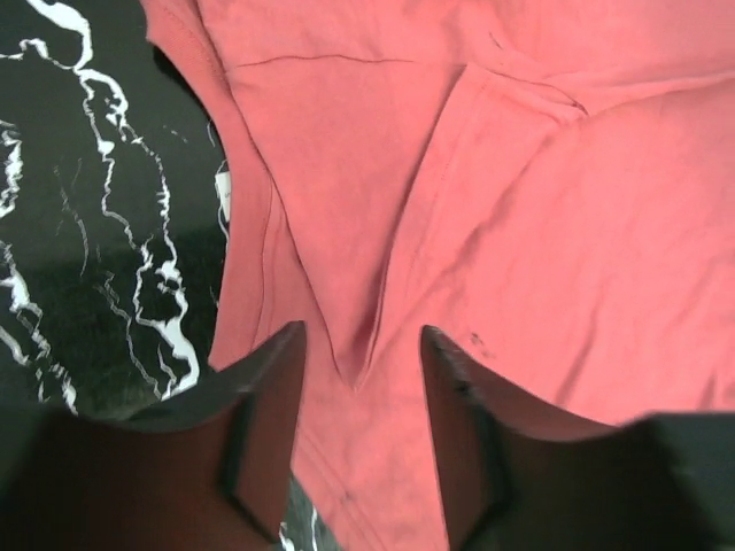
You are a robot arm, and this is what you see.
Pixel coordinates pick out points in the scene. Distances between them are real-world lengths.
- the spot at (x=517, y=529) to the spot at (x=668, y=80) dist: 35.9 cm
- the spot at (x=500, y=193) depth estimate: 26.2 cm
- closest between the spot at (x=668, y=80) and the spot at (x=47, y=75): the spot at (x=47, y=75)
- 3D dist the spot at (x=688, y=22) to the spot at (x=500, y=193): 21.8 cm
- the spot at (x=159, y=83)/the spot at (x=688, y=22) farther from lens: the spot at (x=688, y=22)
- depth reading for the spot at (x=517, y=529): 6.4 cm
